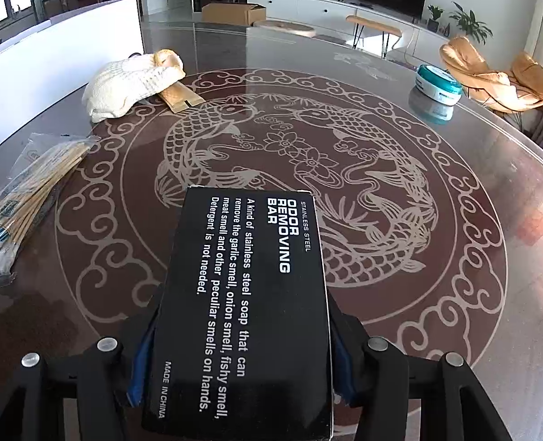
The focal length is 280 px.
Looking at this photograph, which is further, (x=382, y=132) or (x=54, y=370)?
(x=382, y=132)

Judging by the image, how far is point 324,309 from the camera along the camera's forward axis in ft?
0.299

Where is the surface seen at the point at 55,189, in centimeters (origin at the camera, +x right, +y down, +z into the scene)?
(-15.9, -2.3, 15.9)

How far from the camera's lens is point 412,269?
0.475 ft

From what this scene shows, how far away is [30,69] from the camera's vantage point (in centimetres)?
18.9

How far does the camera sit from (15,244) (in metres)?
0.115

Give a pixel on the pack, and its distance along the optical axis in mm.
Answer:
[21, 207], 120 mm

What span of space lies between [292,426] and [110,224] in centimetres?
14.3

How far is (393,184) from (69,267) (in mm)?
219

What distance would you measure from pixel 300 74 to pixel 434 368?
322 mm

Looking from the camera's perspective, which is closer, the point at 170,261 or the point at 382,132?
the point at 170,261

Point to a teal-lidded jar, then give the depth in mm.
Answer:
(437, 91), 297 mm

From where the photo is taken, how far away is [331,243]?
0.498ft

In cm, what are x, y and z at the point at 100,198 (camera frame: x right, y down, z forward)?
(-11.2, -1.4, 15.7)

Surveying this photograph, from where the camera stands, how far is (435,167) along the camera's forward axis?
0.210 m

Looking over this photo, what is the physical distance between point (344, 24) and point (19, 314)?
9.617 feet

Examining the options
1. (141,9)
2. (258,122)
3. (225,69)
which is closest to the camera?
(258,122)

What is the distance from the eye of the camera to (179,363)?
7.4 cm

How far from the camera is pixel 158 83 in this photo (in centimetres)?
21.5
